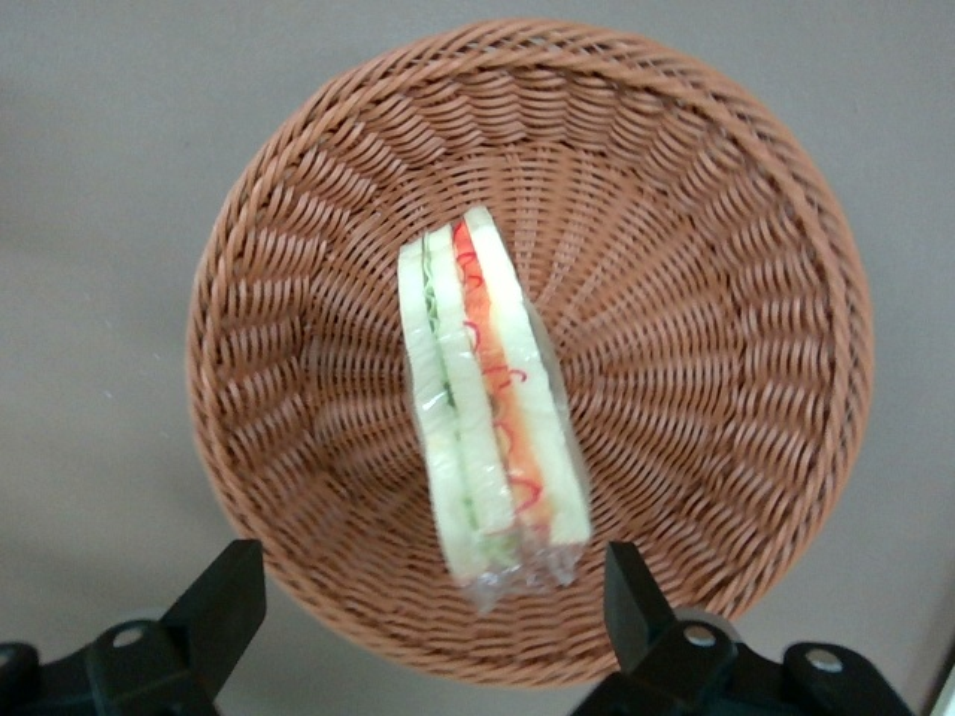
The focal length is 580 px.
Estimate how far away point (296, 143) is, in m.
0.228
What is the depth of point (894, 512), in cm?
31.4
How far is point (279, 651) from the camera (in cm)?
34.1
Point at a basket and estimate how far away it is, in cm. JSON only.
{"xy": [702, 299], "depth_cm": 27.8}
